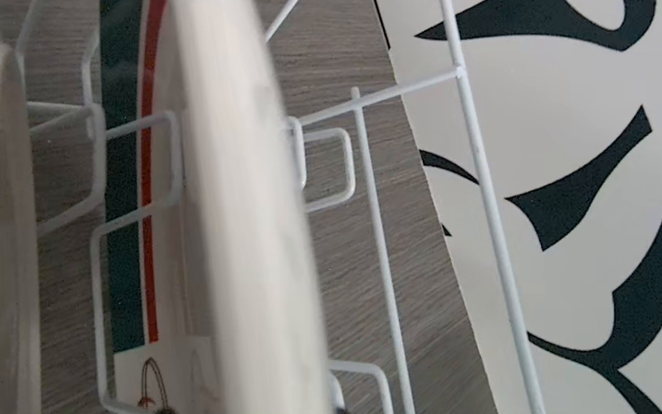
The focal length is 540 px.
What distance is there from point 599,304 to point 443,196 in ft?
0.442

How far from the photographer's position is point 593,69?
393 mm

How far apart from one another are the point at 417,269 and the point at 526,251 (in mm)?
121

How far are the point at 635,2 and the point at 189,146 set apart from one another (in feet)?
1.305

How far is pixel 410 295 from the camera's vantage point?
36.8 centimetres

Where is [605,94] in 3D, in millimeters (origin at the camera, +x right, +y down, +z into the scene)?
(187, -76, 392)

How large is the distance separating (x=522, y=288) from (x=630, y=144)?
0.437 ft

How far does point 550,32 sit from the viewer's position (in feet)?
1.329

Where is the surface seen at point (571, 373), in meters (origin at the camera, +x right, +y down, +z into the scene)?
(0.177, 0.113, 0.452)

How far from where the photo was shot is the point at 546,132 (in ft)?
1.391

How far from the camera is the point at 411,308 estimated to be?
1.198 ft

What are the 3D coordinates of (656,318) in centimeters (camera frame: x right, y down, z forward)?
(21.5, 6.5, 40.7)

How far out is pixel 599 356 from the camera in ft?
1.433

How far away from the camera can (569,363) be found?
1.482 feet

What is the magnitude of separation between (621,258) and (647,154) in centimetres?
7.1

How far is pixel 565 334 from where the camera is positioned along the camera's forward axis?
0.449 metres

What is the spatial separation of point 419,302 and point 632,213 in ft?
0.525

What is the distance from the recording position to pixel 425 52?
472mm
